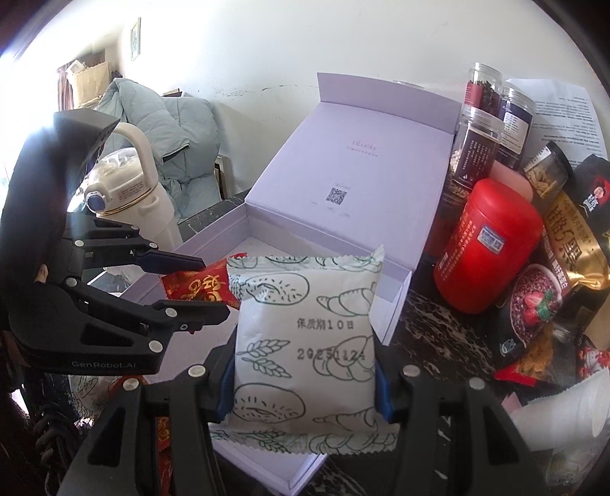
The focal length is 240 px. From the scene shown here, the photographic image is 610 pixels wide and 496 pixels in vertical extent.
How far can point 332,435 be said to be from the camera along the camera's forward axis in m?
0.073

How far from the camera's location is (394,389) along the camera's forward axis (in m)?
0.069

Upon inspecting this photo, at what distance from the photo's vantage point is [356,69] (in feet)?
1.168

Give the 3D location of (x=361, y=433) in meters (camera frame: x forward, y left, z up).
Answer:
(0.072, -0.023, -0.066)

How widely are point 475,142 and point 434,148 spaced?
0.066m

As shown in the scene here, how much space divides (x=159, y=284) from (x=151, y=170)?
119mm

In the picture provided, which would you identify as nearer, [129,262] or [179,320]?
[179,320]

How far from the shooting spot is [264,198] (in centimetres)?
28.5

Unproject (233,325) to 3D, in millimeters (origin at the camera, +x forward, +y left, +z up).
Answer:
(229, 72, -63)

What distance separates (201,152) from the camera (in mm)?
710

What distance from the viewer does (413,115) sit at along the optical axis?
0.874 feet

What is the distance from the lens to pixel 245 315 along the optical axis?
91 millimetres

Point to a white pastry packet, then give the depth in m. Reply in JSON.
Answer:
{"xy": [305, 336], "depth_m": 0.081}

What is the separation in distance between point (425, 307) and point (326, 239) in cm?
14.8

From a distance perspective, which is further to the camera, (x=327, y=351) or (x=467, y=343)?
(x=467, y=343)

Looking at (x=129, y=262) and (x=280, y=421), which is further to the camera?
(x=129, y=262)

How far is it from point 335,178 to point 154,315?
0.790 feet

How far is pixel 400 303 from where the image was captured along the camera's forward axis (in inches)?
7.66
